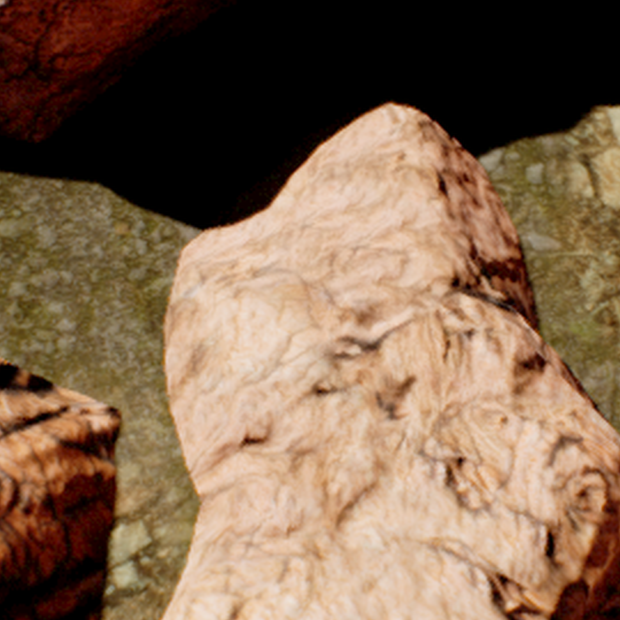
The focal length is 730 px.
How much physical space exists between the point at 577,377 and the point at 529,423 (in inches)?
201

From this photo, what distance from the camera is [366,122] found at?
21.4 meters

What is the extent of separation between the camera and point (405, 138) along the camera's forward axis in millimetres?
20383

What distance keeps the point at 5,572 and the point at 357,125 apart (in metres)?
14.6

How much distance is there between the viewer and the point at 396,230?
18.1m

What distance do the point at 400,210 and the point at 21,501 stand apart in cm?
1071

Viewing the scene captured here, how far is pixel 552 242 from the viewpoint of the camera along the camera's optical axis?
21.5 m

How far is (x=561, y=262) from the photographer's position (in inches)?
835

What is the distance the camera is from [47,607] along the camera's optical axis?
537 inches

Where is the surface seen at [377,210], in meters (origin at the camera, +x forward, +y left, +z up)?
(18.77, -1.81, 2.64)

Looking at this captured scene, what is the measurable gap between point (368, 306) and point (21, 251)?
9.58 metres

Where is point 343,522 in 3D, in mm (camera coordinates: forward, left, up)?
(14557, -706, -4059)

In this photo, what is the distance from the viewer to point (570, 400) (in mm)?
15918

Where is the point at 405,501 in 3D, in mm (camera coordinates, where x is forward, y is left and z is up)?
(14596, -1924, -3695)

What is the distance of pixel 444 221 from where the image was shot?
18.6 metres

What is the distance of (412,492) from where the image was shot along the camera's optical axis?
577 inches
